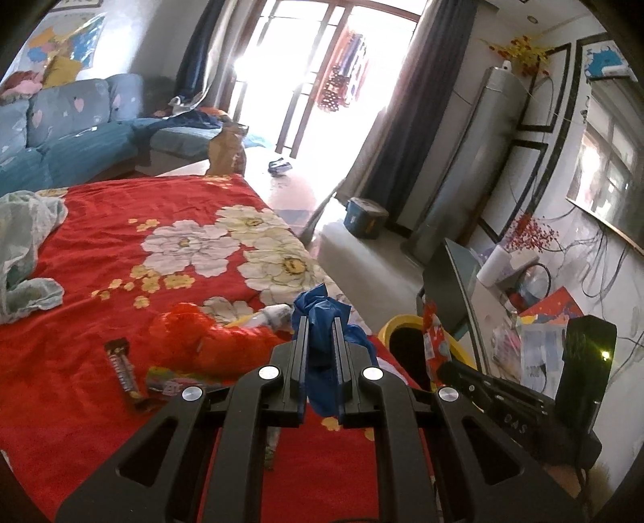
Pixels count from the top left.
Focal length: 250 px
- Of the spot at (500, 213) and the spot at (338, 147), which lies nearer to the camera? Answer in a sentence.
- The spot at (500, 213) sits closer.
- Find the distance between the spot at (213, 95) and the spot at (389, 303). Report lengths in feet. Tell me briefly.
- roughly 8.7 ft
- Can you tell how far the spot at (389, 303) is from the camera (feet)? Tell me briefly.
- About 4.6 ft.
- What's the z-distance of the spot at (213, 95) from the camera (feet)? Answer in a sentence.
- Its depth is about 6.7 ft.
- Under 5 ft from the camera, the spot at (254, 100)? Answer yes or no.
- no
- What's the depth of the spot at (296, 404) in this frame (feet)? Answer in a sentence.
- It's 0.2 ft away.
